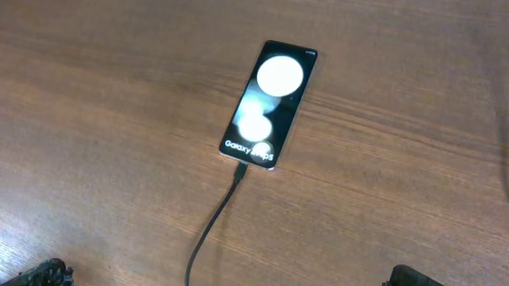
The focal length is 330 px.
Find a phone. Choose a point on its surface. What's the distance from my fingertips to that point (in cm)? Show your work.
Where the fingertips would meet: at (229, 279), depth ≈ 9.5 cm
Phone: at (255, 136), depth ≈ 39.7 cm
Forward = object depth − fingertip depth = 39.7 − 9.5 = 30.2 cm
Right of the fingertips ≈ 3.0 cm
Down from the fingertips ≈ -5.9 cm
Total distance = √(forward² + right² + down²) = √(30.2² + 3.0² + (-5.9)²) = 30.9 cm
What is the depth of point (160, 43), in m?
0.476
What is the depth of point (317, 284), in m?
0.332
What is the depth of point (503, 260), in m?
0.310
